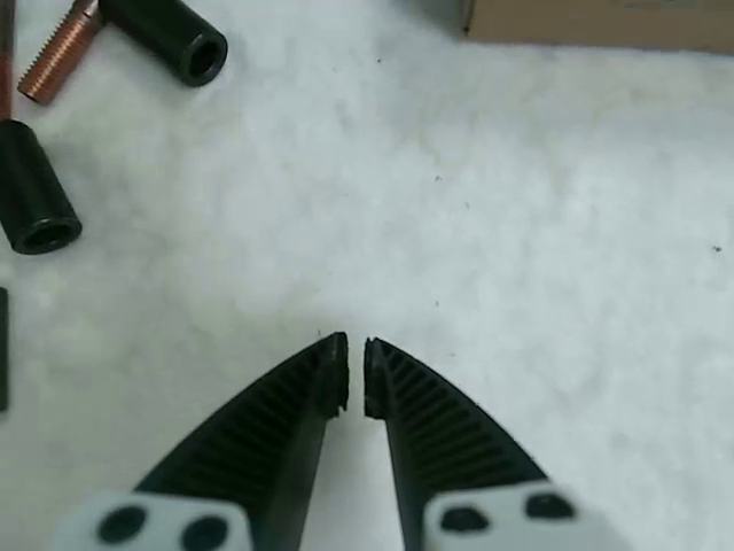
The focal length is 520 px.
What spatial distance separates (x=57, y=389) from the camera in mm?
135

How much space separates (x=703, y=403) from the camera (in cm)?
12.9

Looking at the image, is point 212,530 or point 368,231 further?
point 368,231

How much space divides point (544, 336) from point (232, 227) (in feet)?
0.281

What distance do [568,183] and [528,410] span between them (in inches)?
2.32

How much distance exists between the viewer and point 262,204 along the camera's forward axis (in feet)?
0.452

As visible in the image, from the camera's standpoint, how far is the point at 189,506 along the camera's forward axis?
0.075 metres

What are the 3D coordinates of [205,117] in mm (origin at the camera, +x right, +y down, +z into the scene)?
(-47, -43, 141)

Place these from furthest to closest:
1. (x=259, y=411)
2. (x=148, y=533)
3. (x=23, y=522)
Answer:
(x=23, y=522) → (x=259, y=411) → (x=148, y=533)

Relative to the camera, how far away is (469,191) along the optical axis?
0.136 meters

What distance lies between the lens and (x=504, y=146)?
0.446ft

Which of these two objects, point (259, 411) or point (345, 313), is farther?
point (345, 313)

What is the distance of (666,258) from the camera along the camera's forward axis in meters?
0.131

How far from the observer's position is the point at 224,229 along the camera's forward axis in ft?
0.452

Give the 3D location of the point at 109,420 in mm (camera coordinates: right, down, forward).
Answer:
(-69, 37, 134)

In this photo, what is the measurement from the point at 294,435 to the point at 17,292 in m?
0.094

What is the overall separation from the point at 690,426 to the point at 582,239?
0.174 feet

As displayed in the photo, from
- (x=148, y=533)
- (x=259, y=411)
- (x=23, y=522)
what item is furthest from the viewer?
(x=23, y=522)

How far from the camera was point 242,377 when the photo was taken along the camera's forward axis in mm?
133

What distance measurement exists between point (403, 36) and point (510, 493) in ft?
0.377

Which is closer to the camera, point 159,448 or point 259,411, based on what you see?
point 259,411

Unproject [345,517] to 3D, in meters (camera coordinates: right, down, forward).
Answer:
(-0.008, 0.060, 0.129)

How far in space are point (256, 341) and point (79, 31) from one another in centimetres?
9.8
